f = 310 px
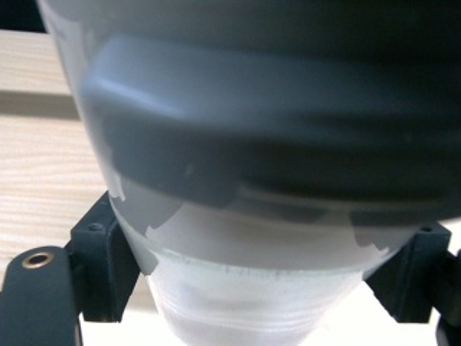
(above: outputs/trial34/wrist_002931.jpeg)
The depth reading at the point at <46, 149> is 26 cm.
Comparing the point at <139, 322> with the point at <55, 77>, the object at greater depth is the point at <55, 77>.
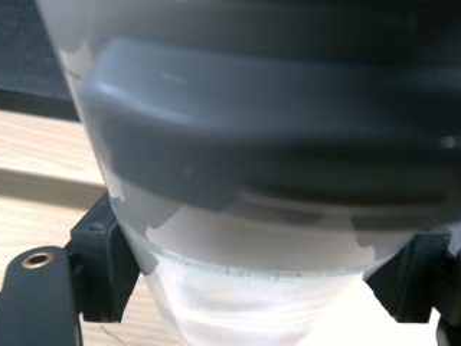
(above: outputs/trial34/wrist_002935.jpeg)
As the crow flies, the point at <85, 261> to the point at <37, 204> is 31 cm.
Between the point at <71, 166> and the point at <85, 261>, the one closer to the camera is the point at <85, 261>.
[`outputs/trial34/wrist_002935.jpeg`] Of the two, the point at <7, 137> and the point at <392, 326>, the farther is the point at <7, 137>.
